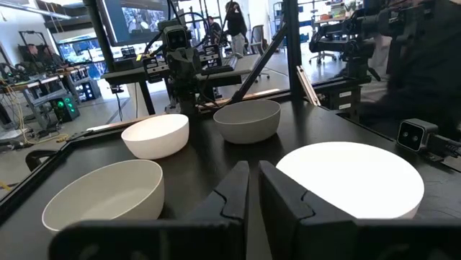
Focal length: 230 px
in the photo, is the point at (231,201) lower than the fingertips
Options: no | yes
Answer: yes
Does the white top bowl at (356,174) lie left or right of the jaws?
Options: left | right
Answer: right
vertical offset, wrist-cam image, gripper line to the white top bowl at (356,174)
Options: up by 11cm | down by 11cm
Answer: down by 11cm
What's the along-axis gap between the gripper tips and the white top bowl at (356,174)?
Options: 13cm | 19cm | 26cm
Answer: 19cm
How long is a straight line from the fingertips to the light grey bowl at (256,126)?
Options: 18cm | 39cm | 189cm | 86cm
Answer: 39cm
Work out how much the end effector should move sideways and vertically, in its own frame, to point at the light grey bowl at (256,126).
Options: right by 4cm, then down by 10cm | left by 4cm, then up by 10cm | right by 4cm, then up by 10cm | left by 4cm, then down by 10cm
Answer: right by 4cm, then down by 10cm
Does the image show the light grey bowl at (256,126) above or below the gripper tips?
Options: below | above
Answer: above
